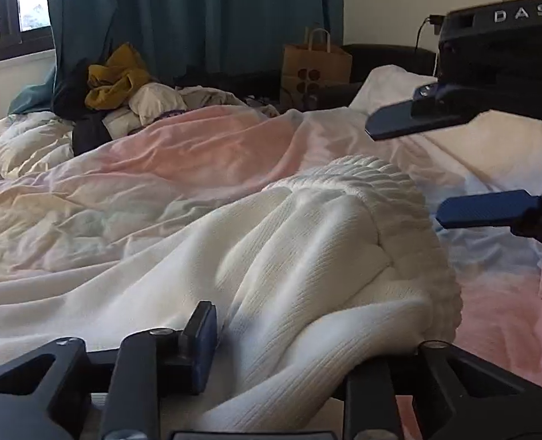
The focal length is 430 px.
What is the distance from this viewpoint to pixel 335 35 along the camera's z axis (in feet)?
6.514

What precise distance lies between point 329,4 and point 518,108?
203.1cm

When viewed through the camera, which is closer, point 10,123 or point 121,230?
point 121,230

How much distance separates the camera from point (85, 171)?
0.565m

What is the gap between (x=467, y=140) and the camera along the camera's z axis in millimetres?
609

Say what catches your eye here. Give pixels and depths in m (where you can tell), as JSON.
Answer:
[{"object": "trousers", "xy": [306, 250]}, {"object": "bed", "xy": [20, 210], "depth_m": 0.480}]

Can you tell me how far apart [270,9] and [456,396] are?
77.96 inches

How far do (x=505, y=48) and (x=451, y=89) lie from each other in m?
0.030

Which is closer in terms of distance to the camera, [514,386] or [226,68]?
[514,386]

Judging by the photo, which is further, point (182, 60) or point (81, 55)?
point (182, 60)

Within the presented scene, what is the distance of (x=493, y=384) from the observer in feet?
0.247

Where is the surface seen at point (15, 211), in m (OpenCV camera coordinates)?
(-0.328, -0.010, 0.476)

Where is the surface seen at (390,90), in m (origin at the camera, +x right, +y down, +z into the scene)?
(0.247, -0.265, 0.825)

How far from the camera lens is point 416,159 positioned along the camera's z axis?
23.83 inches

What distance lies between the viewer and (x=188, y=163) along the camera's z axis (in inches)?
23.30

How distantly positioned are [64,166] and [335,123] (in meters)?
0.442

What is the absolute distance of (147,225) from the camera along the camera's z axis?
46.1 cm

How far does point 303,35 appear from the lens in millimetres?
1903
